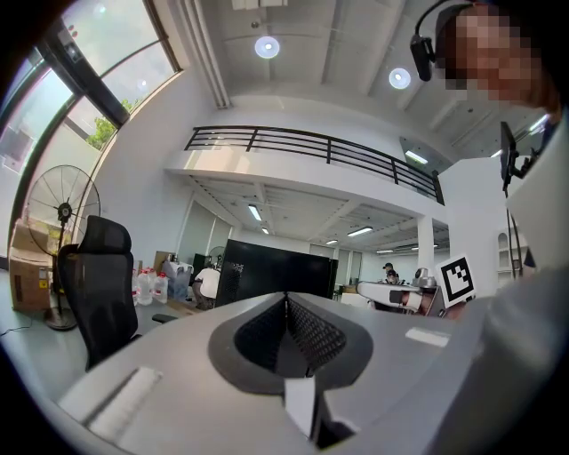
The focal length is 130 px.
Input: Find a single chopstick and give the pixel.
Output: I'd need a view that shows the single chopstick, and this one doesn't.
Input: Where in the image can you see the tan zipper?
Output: I don't see a tan zipper.
